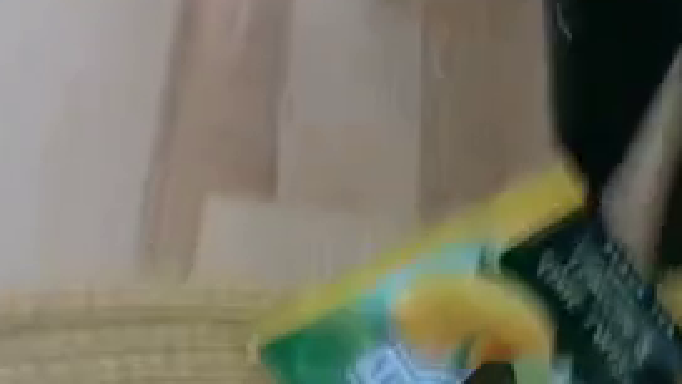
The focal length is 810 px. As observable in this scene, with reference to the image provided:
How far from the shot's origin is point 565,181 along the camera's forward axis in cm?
17.2

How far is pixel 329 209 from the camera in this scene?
6.89 inches

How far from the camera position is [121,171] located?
171mm

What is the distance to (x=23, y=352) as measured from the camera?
148mm

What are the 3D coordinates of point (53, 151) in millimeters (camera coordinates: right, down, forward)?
(-53, -7, 170)

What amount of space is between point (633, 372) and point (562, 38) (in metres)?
0.072

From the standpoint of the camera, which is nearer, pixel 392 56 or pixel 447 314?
pixel 447 314

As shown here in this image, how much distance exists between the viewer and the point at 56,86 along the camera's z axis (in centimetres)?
17.9

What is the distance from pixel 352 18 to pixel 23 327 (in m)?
0.103

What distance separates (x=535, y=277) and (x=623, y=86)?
0.051 m

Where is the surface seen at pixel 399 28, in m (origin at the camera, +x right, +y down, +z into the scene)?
(0.016, -0.040, 0.207)

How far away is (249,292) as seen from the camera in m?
0.161

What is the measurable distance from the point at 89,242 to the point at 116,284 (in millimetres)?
10

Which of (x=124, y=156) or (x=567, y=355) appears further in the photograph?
(x=124, y=156)

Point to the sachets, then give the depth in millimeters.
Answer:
(427, 345), 145 millimeters

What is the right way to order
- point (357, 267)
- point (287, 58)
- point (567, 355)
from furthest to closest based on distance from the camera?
1. point (287, 58)
2. point (357, 267)
3. point (567, 355)

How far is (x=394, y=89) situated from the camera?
0.645ft

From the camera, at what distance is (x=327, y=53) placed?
19.8cm
